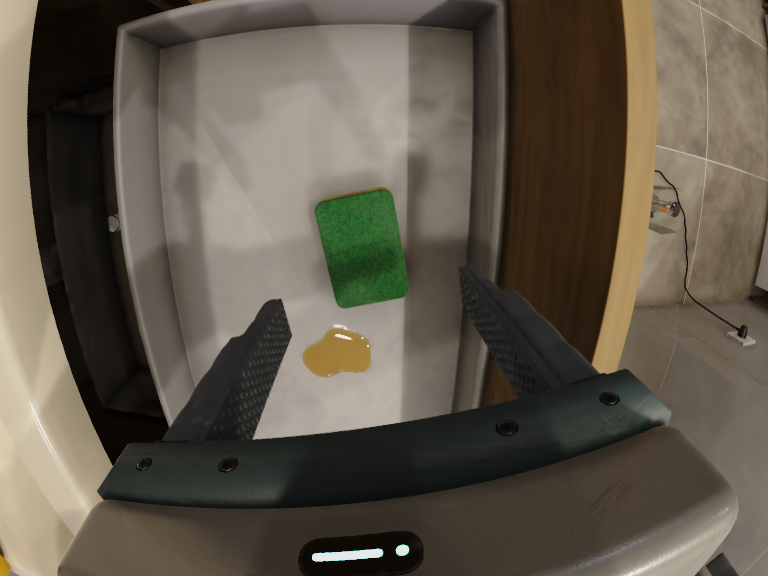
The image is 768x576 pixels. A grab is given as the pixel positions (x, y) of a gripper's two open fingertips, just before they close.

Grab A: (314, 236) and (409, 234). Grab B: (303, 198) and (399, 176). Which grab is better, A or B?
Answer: A

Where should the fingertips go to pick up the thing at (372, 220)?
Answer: [[316, 254], [411, 235]]

